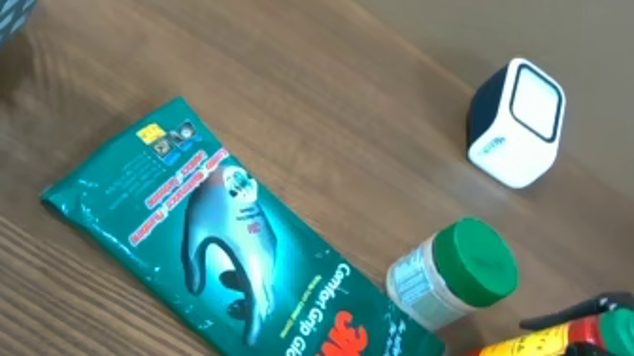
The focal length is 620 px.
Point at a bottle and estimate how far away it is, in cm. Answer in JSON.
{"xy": [455, 275], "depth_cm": 44.4}
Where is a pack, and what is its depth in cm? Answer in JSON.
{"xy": [165, 196], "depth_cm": 41.4}
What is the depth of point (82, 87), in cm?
45.7
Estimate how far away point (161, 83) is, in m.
0.502
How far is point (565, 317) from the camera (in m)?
0.454
